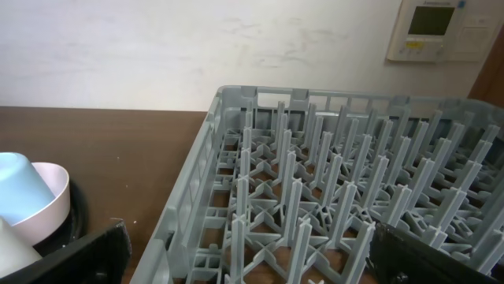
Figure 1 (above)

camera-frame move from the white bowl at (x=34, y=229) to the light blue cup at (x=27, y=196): 0.8 cm to the left, 3.4 cm up and 0.1 cm forward
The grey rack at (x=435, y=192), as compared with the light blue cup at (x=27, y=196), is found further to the right in the image.
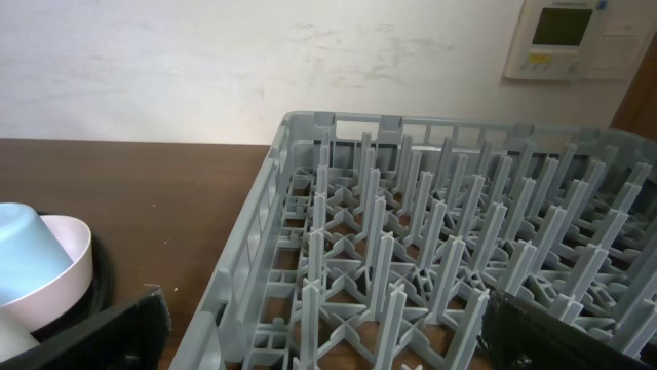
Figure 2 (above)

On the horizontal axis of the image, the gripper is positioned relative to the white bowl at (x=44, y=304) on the right.
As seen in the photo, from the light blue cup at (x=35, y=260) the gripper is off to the right.
